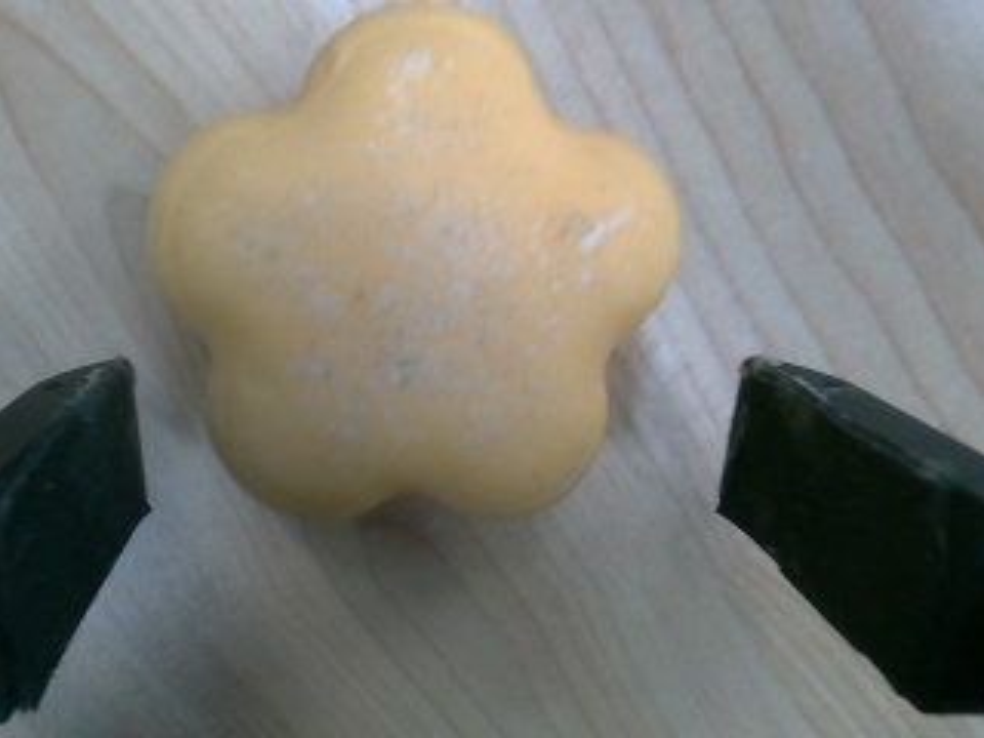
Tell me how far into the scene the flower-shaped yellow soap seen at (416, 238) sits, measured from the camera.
The depth is 7.3 cm.
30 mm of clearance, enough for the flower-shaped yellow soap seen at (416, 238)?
No.
